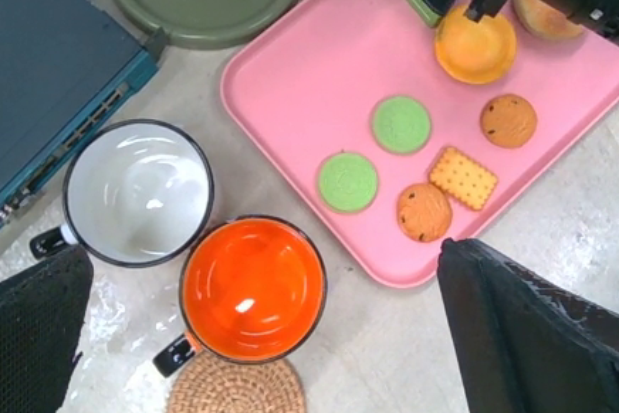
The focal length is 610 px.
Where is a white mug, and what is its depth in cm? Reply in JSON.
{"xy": [137, 179], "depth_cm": 37.4}
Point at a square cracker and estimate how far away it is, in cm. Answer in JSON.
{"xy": [463, 179], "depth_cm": 45.8}
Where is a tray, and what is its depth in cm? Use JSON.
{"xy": [341, 56], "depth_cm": 47.9}
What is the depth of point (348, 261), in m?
0.45
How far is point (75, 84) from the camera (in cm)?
42.4
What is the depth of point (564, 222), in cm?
46.6
